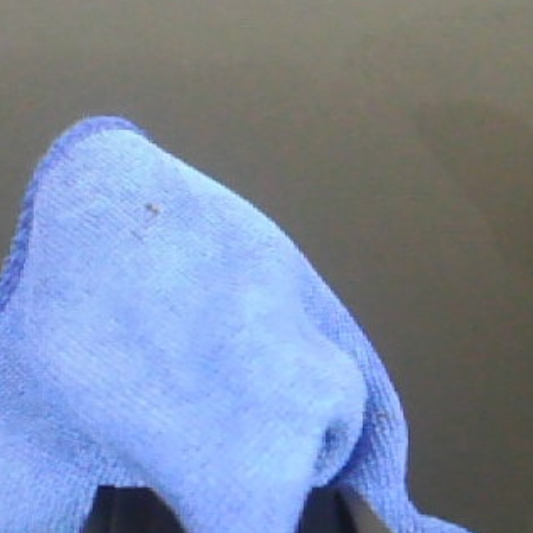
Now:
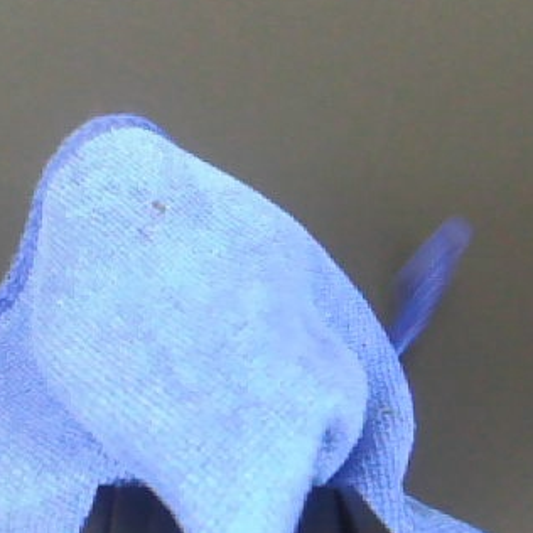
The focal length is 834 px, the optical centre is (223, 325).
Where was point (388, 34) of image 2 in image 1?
[250, 177]
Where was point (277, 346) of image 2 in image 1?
moved
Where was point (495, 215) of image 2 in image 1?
hidden
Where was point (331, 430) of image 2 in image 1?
moved
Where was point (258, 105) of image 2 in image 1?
hidden
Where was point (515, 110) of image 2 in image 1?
[311, 221]
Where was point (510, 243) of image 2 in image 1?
hidden
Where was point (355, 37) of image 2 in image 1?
[232, 175]
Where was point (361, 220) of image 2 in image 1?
hidden
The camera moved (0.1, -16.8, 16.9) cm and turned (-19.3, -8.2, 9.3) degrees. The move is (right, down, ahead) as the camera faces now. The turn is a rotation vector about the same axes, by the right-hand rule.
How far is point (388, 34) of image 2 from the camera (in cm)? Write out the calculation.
Same point in image 1: (250, 177)
Lens distortion: small
Corrected for the turn = (250, 177) rotated by (19.3, 8.2, -9.3) degrees = (330, -162)
Disparity in y = -162 - 34 = -196 px
Pixels from centre = -162 - 325 = -487 px
Depth = (focal length * move down - pixels from centre * move ahead) / disparity = (834 * (-16.8) - (-487) * 16.9) / (-196) = (-14011.2 - (-8230.3)) / (-196) = -5780.9 / (-196) = 29.5 cm
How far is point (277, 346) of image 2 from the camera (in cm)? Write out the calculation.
Same point in image 1: it moved, so can't triangulate
Estimated depth ~ 12.2 cm
